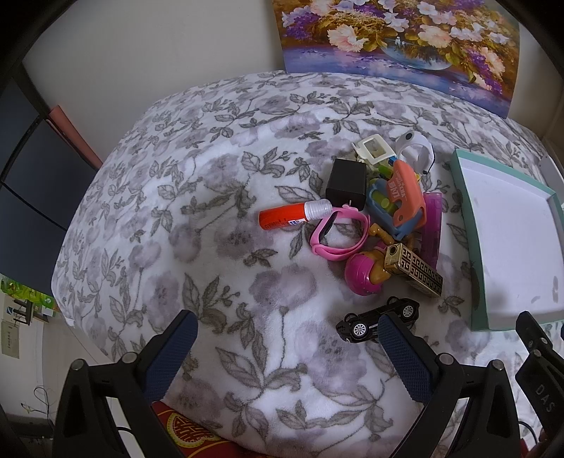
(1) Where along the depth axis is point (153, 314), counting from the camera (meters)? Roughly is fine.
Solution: 0.22 meters
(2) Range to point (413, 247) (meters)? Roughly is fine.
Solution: 0.19 meters
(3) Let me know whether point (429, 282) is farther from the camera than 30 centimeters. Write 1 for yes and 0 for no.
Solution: 0
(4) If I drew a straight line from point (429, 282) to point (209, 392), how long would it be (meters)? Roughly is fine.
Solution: 0.24 meters
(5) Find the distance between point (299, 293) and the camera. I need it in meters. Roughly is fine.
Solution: 0.20 meters
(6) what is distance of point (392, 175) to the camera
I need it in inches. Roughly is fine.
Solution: 8 inches
